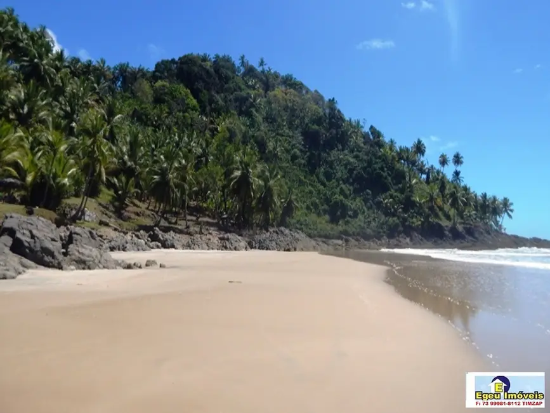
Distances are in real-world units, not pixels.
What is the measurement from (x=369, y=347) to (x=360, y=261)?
25.9m

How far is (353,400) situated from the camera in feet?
15.1

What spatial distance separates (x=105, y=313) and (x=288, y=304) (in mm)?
4191

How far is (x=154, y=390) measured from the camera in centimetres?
445

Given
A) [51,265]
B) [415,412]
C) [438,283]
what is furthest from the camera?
[438,283]

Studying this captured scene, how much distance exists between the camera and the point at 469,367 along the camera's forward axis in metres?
6.09

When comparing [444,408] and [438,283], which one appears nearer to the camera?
[444,408]

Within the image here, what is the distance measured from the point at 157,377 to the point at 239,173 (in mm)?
43935

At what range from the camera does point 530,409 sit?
4.82m

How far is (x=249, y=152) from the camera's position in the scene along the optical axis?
218ft

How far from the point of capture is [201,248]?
36.7m

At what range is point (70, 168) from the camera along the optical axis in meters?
33.1

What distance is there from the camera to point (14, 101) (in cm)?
3566

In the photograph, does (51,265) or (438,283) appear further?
(438,283)

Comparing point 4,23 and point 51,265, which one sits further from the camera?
point 4,23

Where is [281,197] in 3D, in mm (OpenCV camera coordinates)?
(874, -1268, 57156)

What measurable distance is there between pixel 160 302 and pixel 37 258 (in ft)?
23.4

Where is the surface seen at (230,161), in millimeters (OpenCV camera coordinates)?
(-6197, -6330, 57875)

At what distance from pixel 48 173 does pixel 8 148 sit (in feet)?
16.8

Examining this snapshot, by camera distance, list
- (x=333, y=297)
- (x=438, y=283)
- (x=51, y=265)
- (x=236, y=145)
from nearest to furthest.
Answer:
(x=333, y=297) → (x=51, y=265) → (x=438, y=283) → (x=236, y=145)

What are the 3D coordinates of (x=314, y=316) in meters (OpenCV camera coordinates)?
(0.83, 2.32, 8.80)

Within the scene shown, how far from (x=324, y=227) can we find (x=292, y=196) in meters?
9.49

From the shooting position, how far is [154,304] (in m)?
8.91
